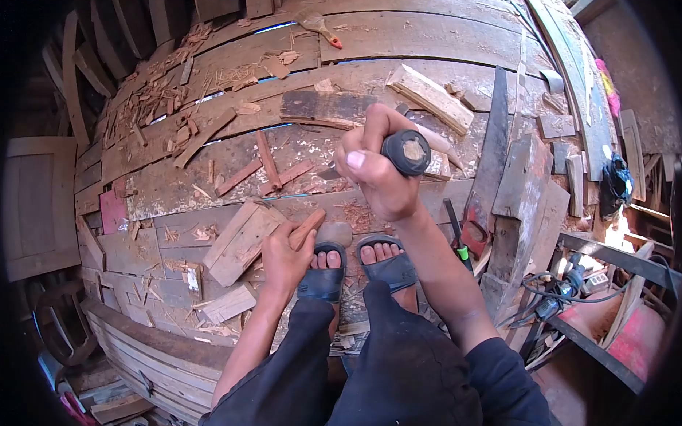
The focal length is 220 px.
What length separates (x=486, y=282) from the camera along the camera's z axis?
47.5 centimetres

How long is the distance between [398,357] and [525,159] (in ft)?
1.71

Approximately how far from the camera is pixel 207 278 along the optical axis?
55.9cm

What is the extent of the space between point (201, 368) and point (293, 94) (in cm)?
83.0

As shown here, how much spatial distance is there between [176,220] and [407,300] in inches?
26.80

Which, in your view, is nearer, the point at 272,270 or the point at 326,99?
the point at 272,270

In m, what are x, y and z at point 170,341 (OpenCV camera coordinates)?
(-0.632, 0.473, 0.540)

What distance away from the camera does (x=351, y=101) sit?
0.46m

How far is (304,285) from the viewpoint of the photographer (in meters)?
0.50

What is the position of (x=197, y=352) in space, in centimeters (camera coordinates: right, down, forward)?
(-48.5, 46.5, 52.4)

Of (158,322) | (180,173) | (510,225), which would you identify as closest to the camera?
(510,225)

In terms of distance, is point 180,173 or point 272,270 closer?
point 272,270

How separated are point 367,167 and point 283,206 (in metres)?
0.40

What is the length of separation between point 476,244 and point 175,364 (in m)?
1.03

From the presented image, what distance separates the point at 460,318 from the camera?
0.964ft

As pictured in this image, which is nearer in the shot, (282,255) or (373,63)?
(282,255)

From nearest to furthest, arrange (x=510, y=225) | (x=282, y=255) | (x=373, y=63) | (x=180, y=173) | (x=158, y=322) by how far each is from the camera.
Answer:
(x=282, y=255)
(x=510, y=225)
(x=373, y=63)
(x=180, y=173)
(x=158, y=322)

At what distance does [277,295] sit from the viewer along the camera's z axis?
1.159ft

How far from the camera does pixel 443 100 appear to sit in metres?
0.44

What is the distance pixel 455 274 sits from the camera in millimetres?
271

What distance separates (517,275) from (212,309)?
33.12 inches

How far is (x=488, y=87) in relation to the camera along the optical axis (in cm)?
44.5

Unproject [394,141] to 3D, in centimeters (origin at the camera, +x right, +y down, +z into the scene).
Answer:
(4.0, -5.4, 15.8)
